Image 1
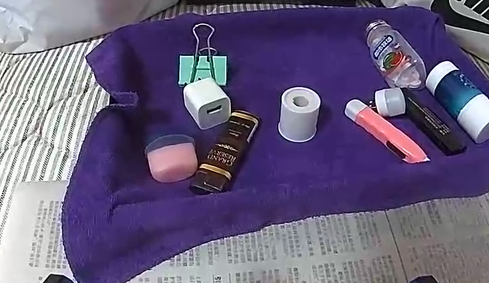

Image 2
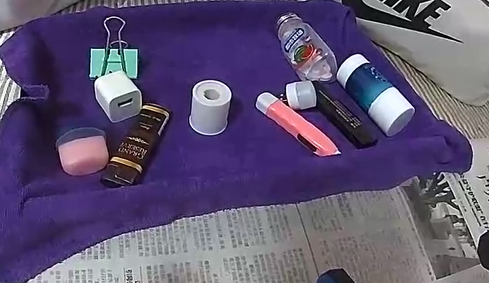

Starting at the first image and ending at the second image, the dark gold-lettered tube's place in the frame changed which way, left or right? Left
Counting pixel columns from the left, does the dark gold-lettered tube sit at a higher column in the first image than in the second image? Yes
